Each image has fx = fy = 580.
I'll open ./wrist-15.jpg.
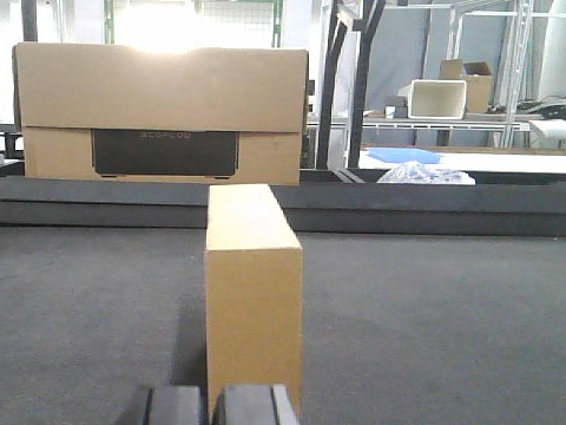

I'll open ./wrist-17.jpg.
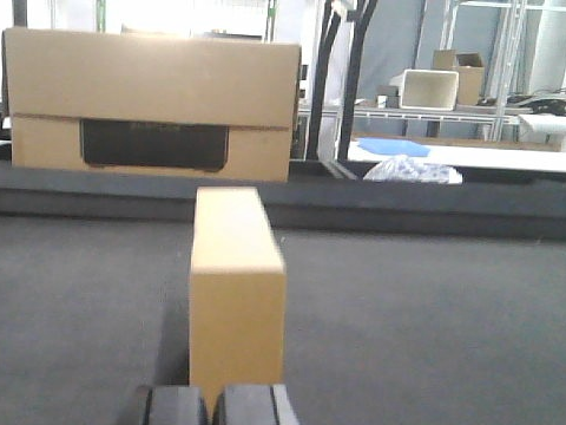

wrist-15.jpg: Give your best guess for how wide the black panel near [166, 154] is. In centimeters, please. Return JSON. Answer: {"value_cm": 7.2}
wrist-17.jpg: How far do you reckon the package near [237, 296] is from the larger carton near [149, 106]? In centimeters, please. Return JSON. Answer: {"value_cm": 69.8}
